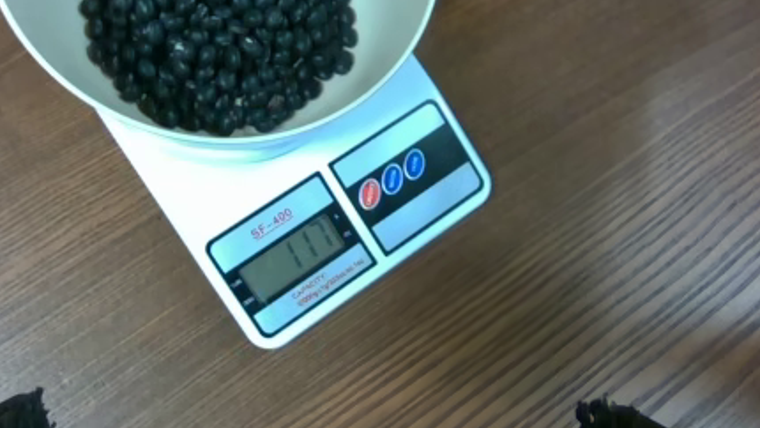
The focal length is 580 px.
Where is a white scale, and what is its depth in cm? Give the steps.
Pixel: (299, 223)
Endpoints: (184, 240), (429, 78)
Apparent span = √((429 − 184)² + (240 − 78)²) = 294 px
Real span ≈ 14.9 cm
Distance from the camera = focal length × real span / apparent span = 580 × 14.9 / 294 = 29.4 cm
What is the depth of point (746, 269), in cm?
34.3
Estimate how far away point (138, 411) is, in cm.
28.1
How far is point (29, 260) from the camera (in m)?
0.281
